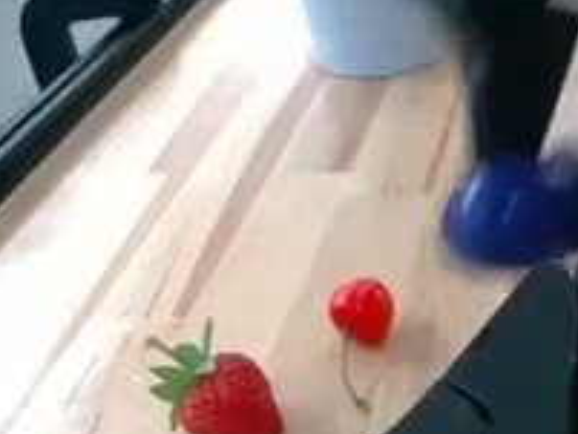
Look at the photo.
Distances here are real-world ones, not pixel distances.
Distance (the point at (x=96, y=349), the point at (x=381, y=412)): 12.5 cm
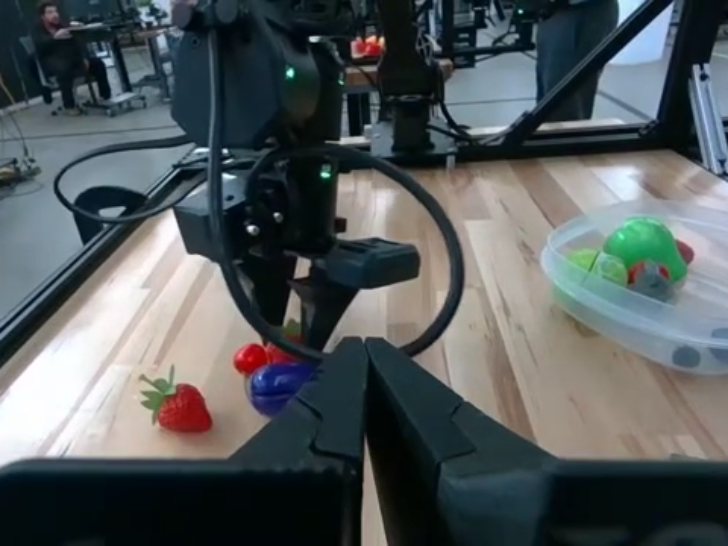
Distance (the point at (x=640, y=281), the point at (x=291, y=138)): 28.6 cm
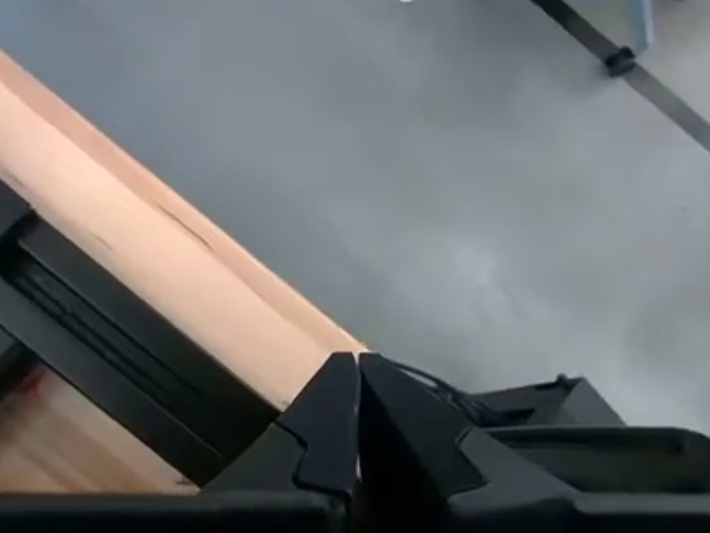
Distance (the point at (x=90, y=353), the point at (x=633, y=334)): 112.4 cm
